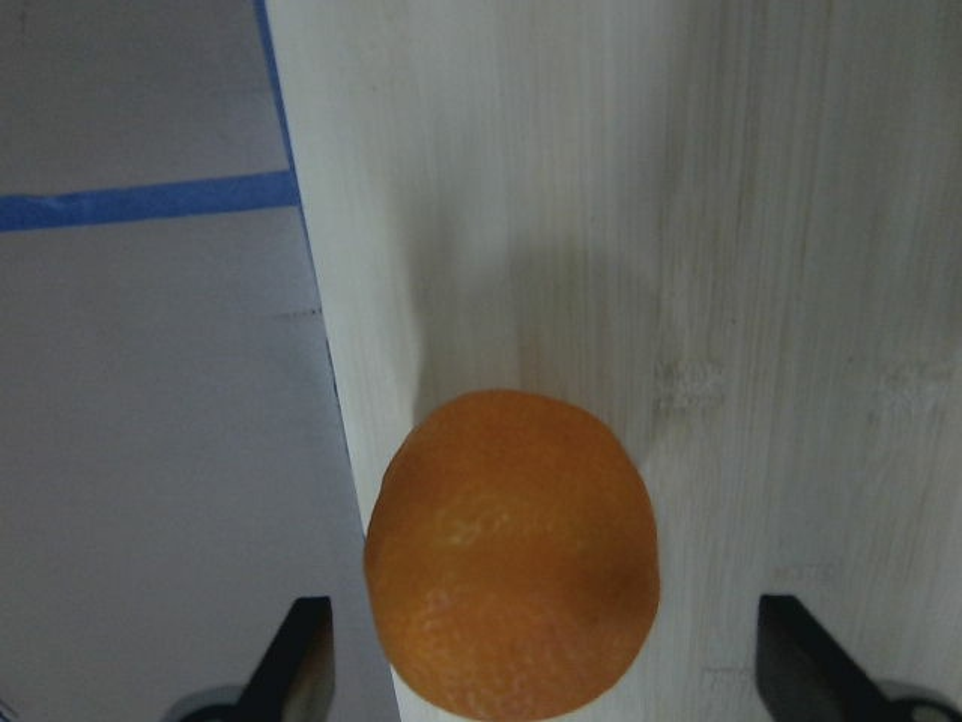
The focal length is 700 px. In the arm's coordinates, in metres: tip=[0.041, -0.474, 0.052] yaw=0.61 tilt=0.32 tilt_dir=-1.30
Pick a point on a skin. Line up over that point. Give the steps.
Skin: at (541, 685)
Going straight down, the gripper lands at: (539, 613)
Gap right in the picture ≈ 0.001 m
Gap up in the picture ≈ -0.006 m
Picture right, in the arm's axes = (cos(yaw), sin(yaw)) = (cos(0.61), sin(0.61)) = (0.820, 0.573)
Picture up, in the arm's axes = (-sin(yaw), cos(yaw)) = (-0.573, 0.820)
Move = gap right * picture right + gap up * picture up = 0.001 * (0.820, 0.573) + (-0.006) * (-0.573, 0.820) = (0.004, -0.004) m
Target = tip + move = (0.041, -0.474) + (0.004, -0.004) = (0.045, -0.478) m
Length of the move = sqrt(0.004^2 + (-0.004)^2) = 0.006 m
Lined up already (within 0.02 m)? 0.006 < 0.02, so yes
